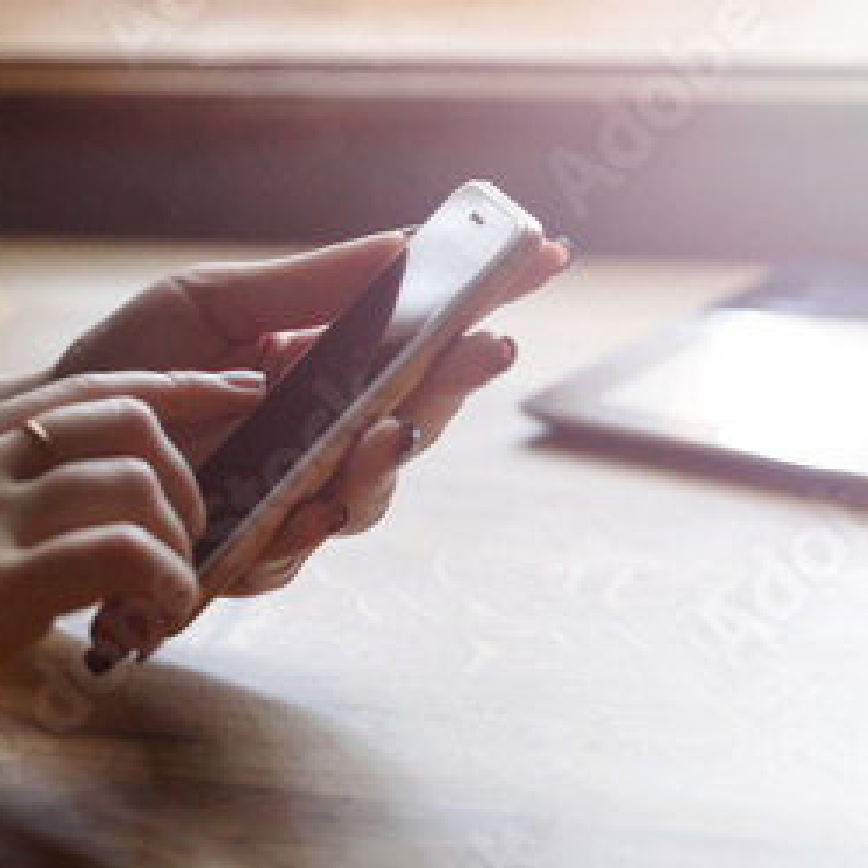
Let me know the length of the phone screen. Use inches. 4.3
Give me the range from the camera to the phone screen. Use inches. 25.9
